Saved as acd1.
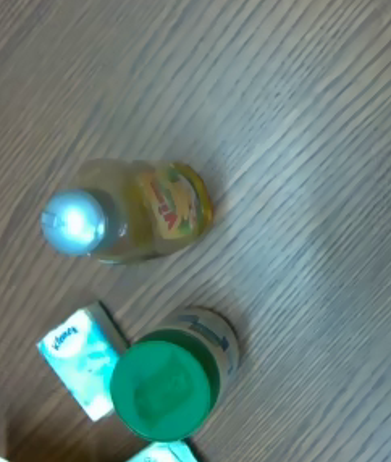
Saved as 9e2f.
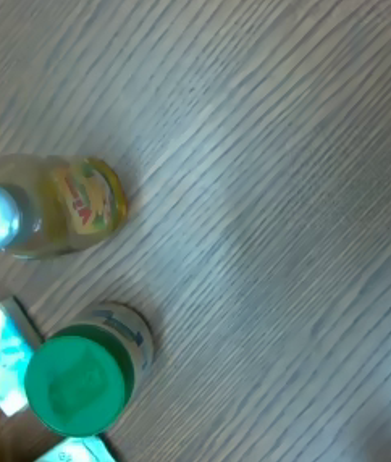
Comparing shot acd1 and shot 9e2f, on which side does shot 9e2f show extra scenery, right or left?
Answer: right
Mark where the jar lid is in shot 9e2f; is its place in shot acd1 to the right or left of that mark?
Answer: right
